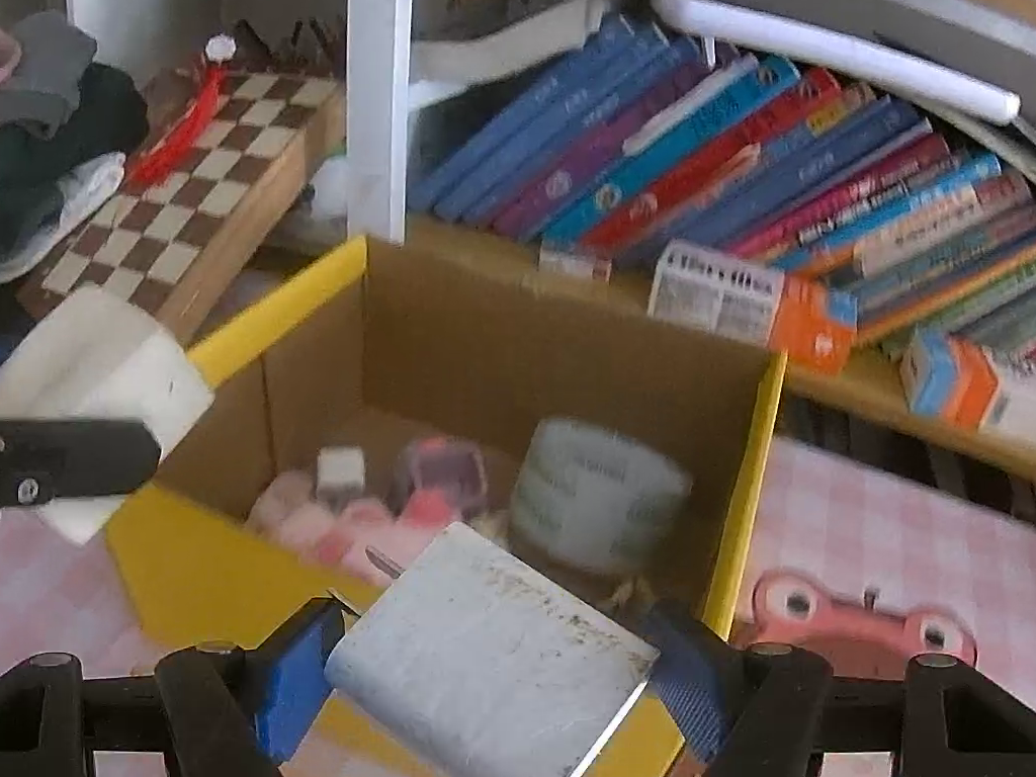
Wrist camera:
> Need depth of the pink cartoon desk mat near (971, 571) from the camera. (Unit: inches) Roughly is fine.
The depth is 16 in.
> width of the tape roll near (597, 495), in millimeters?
Something like 76 mm.
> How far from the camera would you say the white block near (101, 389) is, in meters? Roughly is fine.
Somewhere near 0.15 m.
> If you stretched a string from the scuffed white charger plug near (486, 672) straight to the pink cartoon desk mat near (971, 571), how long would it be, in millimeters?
Roughly 413 mm in a straight line.
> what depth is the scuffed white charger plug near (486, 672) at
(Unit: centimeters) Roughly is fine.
Maybe 12 cm.
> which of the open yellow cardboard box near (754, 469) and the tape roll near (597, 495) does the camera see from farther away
The tape roll is the farther one.
